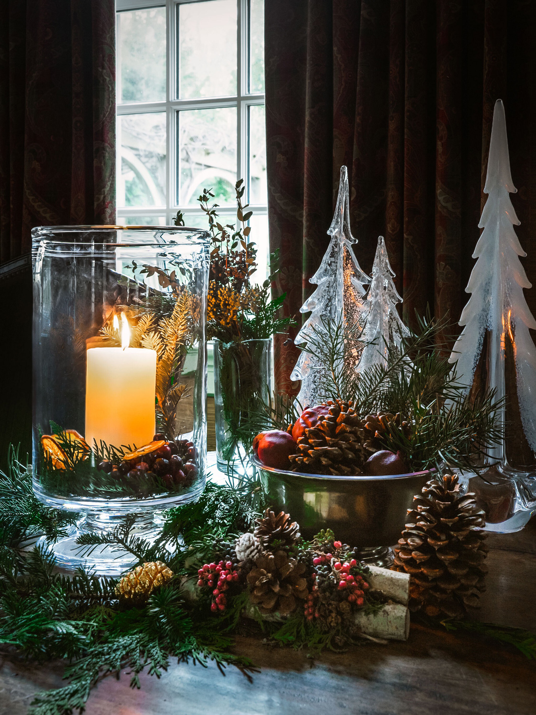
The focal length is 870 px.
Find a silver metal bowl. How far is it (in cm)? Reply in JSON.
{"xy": [345, 502], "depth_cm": 89.4}
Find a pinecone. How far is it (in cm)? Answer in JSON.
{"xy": [443, 550], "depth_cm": 85.1}
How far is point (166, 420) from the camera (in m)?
1.003
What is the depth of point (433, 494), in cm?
88.6
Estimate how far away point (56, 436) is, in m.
0.956
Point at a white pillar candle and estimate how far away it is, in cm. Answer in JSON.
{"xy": [120, 394], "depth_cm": 95.6}
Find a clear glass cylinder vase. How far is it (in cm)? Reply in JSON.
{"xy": [118, 374], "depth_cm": 95.9}
